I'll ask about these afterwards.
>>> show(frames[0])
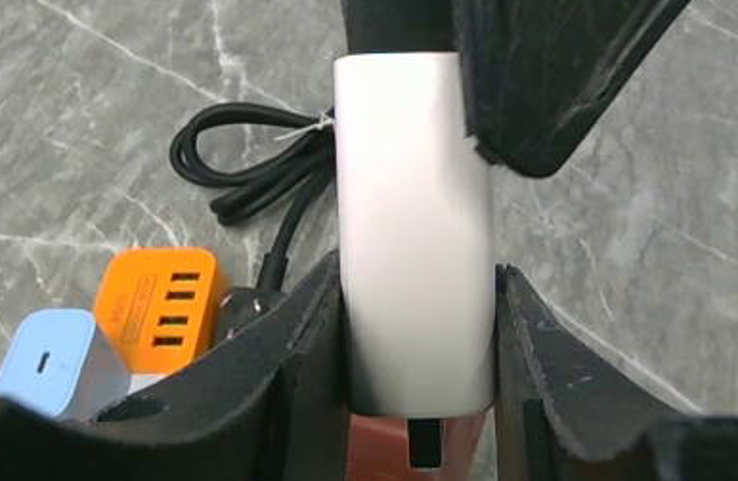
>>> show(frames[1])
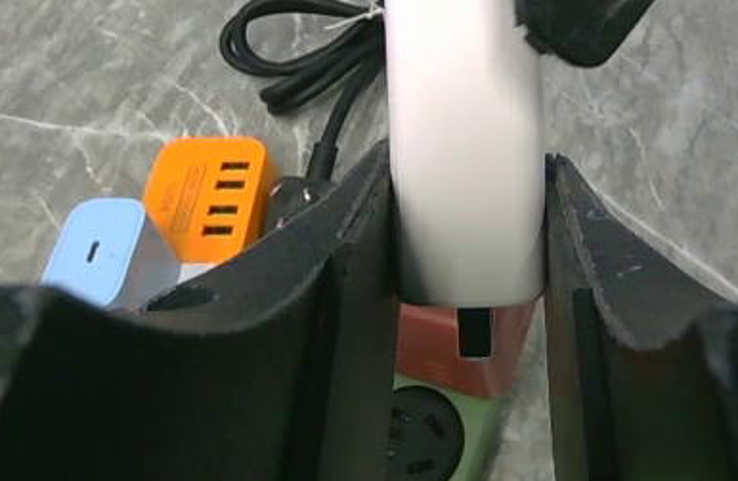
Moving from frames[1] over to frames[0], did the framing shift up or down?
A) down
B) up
B)
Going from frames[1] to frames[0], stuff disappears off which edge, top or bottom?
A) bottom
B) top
A)
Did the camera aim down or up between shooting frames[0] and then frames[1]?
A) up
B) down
B)
